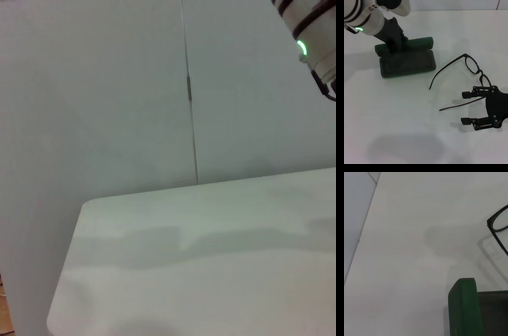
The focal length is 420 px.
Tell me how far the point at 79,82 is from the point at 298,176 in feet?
1.348

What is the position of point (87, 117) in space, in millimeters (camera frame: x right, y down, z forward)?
(-128, -80, 685)

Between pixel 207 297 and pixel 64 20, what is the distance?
0.454 metres

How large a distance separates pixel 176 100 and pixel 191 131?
0.059 m

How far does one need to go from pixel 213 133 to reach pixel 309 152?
0.195 m

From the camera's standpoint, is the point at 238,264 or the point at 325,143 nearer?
the point at 238,264

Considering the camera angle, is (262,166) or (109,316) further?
(262,166)

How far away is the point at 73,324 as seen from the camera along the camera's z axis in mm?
395

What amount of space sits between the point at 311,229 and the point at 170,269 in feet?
0.654

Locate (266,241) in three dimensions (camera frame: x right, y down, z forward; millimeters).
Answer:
(122, 91, 521)

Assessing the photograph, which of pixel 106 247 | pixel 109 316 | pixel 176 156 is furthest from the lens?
pixel 176 156

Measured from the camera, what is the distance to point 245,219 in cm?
58.9

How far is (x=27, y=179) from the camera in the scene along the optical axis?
2.285 feet

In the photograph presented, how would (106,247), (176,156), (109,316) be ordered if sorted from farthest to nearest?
(176,156), (106,247), (109,316)

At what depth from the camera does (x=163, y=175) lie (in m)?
0.736

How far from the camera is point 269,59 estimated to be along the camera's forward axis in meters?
0.711

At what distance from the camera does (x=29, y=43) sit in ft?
2.105

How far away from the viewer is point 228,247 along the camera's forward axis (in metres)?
0.512

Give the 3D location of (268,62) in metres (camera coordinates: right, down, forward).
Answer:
(0.169, -0.177, 0.712)

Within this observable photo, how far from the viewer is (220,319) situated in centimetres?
38.4

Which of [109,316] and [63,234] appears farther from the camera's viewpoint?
[63,234]

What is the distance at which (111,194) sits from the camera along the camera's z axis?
2.390 feet

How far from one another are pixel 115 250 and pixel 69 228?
0.226 meters
